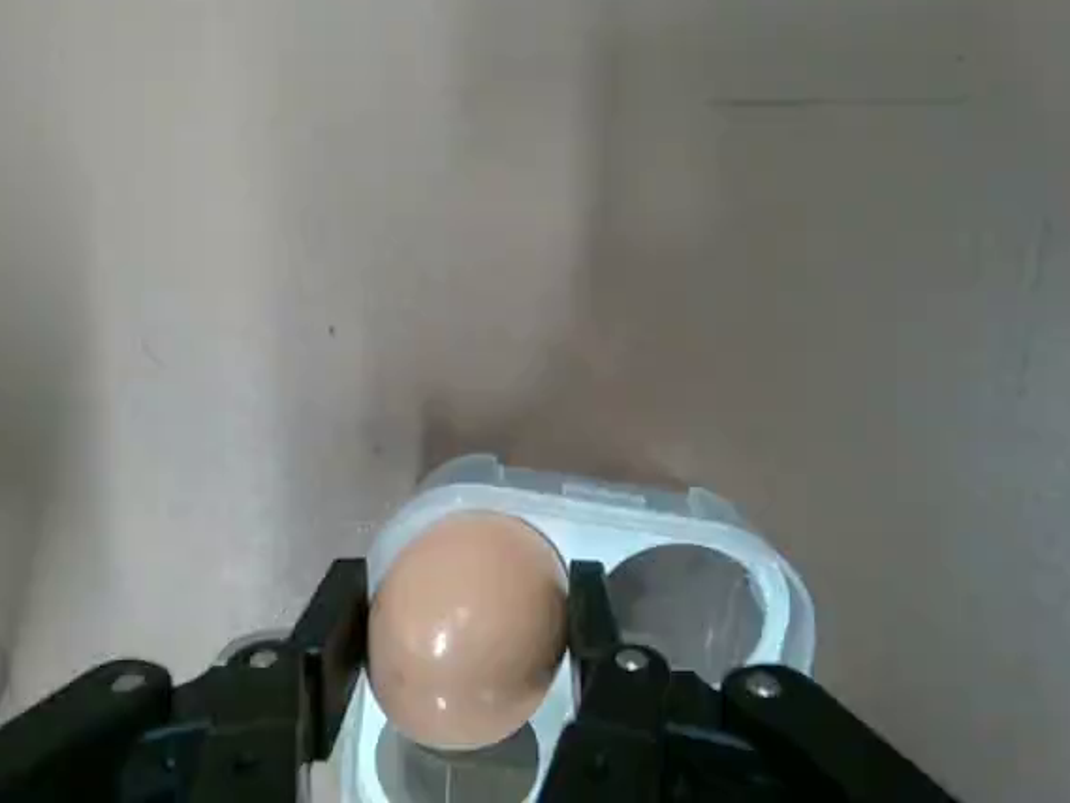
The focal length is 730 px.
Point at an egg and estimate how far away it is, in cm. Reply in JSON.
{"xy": [465, 623], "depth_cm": 13.1}
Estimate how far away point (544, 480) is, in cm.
17.9
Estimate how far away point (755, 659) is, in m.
0.175
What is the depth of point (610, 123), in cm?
18.5
